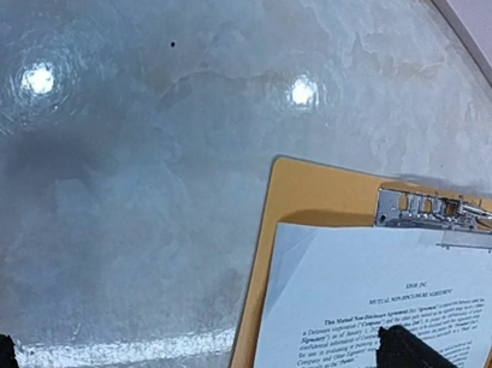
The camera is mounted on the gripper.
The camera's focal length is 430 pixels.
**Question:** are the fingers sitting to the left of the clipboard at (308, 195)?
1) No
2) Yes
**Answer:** 2) Yes

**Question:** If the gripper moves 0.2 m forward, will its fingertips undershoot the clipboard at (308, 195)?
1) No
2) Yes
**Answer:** 1) No

